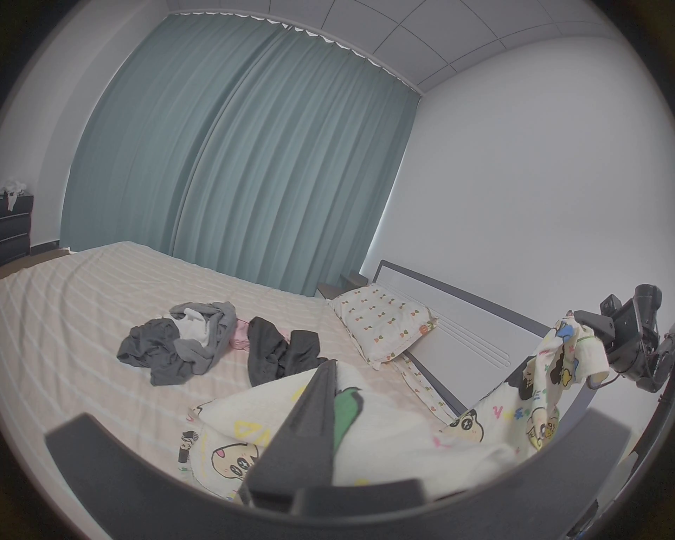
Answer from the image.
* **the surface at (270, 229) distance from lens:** 4.6 feet
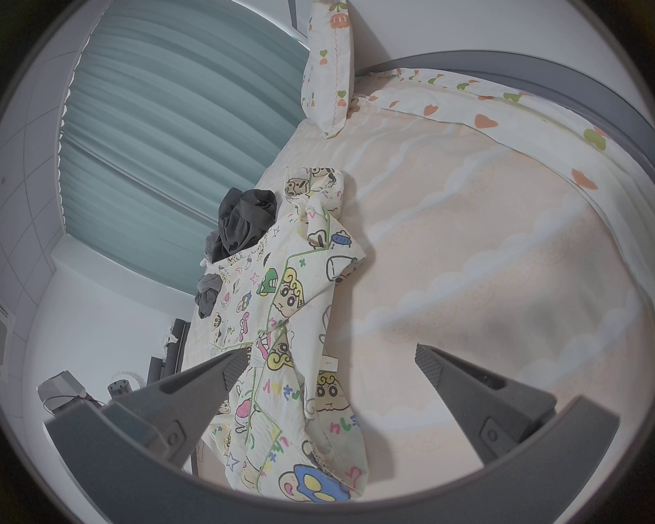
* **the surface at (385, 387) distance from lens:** 0.4 feet
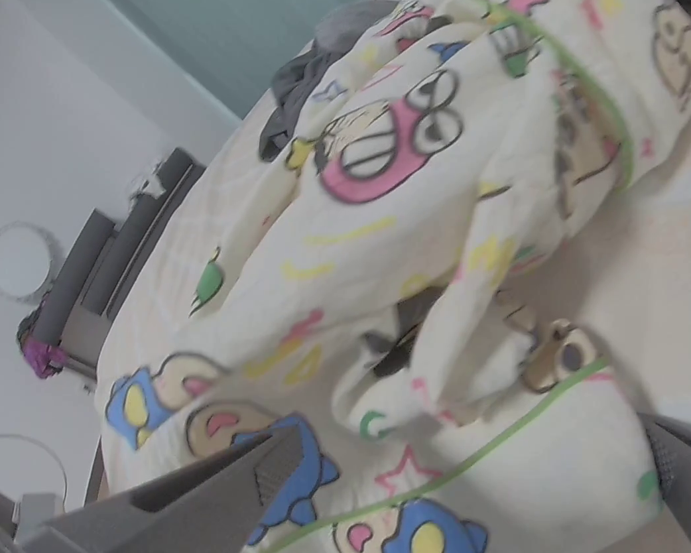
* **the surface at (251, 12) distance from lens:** 5.2 feet
